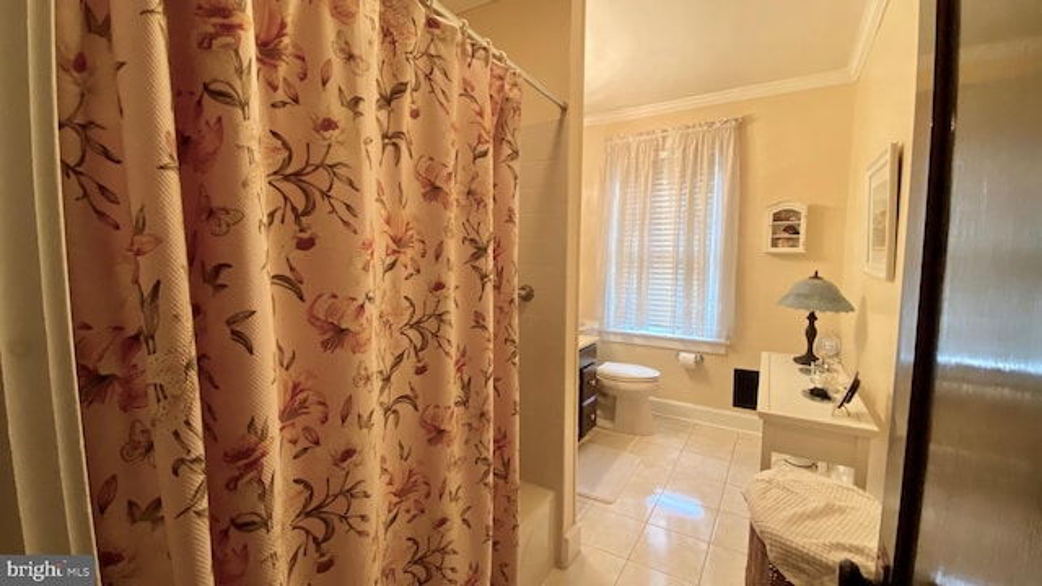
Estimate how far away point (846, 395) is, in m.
1.71
